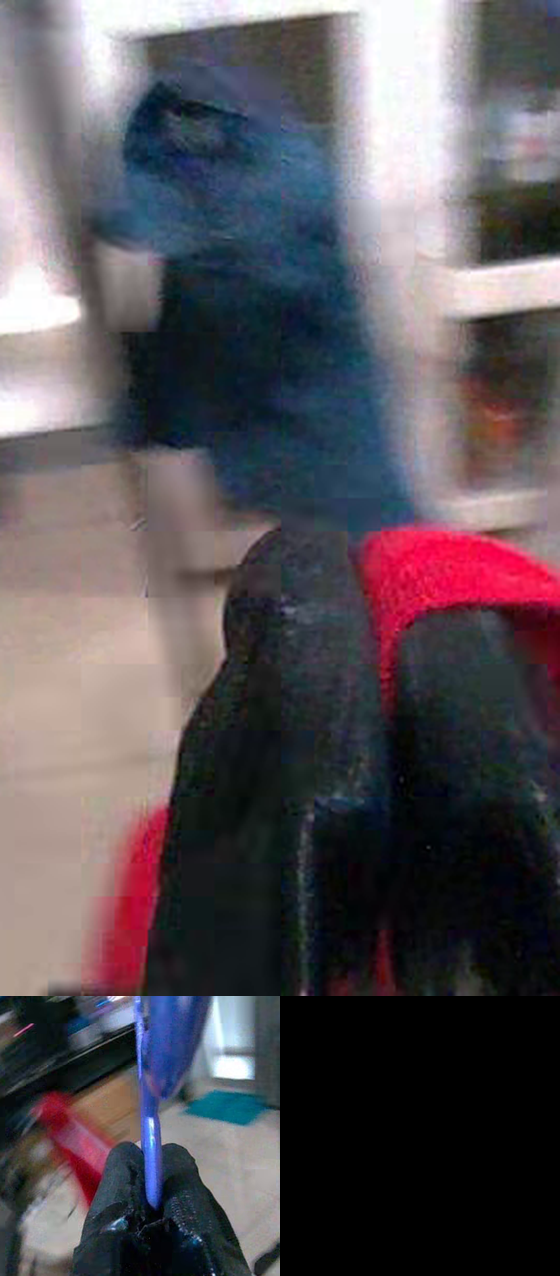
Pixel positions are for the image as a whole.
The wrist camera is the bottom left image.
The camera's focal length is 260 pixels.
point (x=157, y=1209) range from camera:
2.6 in
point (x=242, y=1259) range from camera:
2.4 in
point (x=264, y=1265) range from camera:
33.2 in
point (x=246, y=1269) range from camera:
2.4 in
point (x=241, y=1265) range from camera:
2.4 in
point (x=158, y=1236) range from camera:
2.4 in
